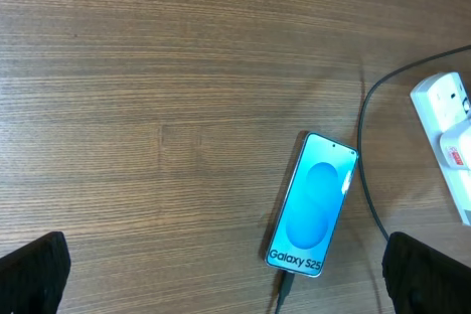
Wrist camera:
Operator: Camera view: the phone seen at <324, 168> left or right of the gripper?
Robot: Should be right.
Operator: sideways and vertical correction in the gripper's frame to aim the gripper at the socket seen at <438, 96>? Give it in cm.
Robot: It's 24.1 cm right and 5.3 cm down in the gripper's frame.
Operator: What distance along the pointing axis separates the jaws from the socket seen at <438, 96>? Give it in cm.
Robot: Around 28.6 cm to go.
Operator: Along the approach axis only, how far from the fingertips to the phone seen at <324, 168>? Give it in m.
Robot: Still 0.228 m.
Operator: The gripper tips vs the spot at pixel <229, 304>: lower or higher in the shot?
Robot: In the shot, the gripper tips appear higher than the spot at pixel <229, 304>.
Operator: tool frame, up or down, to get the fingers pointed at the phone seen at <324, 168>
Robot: For pointing at the phone seen at <324, 168>, the required vertical shift in the gripper's own frame is down.
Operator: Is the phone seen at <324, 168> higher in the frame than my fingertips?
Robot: Yes.
